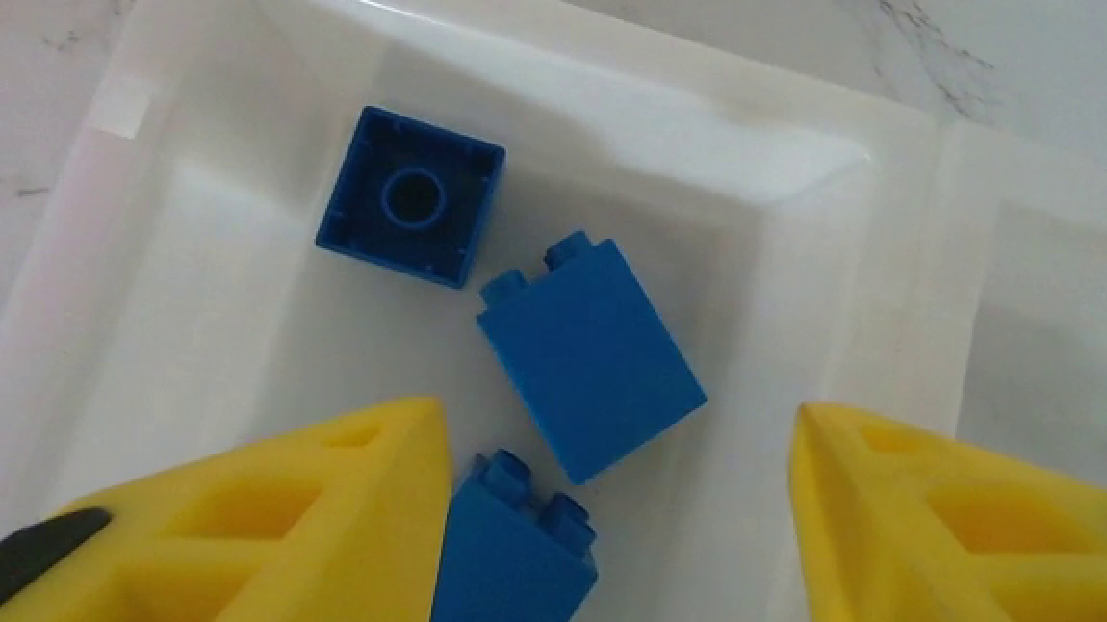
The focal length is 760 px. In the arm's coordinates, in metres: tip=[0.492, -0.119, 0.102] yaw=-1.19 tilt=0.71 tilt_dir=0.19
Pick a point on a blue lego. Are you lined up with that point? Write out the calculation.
Blue lego: pixel (514, 574)
Going straight down, the gripper lands at: (579, 405)
Offset right in the picture ≈ -0.011 m
Offset up in the picture ≈ -0.031 m
Picture right, in the arm's axes = (cos(yaw), sin(yaw)) = (cos(-1.19), sin(-1.19)) = (0.372, -0.928)
Picture up, in the arm's axes = (-sin(yaw), cos(yaw)) = (0.928, 0.372)
Move = offset right × picture right + offset up × picture up = -0.011 × (0.372, -0.928) + (-0.031) × (0.928, 0.372) = (-0.033, -0.001) m
Goal = tip + move = (0.492, -0.119) + (-0.033, -0.001) = (0.459, -0.120) m
Distance to move = √((-0.033)² + (-0.001)²) = 0.033 m
Lined up (within 0.02 m)? 0.033 ≥ 0.02, so no
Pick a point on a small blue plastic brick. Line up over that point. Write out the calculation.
Small blue plastic brick: pixel (409, 208)
Going straight down, the gripper lands at: (579, 405)
Offset right in the picture ≈ -0.037 m
Offset up in the picture ≈ 0.040 m
Picture right, in the arm's axes = (cos(yaw), sin(yaw)) = (cos(-1.19), sin(-1.19)) = (0.372, -0.928)
Picture up, in the arm's axes = (-sin(yaw), cos(yaw)) = (0.928, 0.372)
Move = offset right × picture right + offset up × picture up = -0.037 × (0.372, -0.928) + 0.040 × (0.928, 0.372) = (0.023, 0.049) m
Goal = tip + move = (0.492, -0.119) + (0.023, 0.049) = (0.515, -0.070) m
Distance to move = √(0.023² + 0.049²) = 0.054 m
Already lined up (within 0.02 m)? 0.054 ≥ 0.02, so no
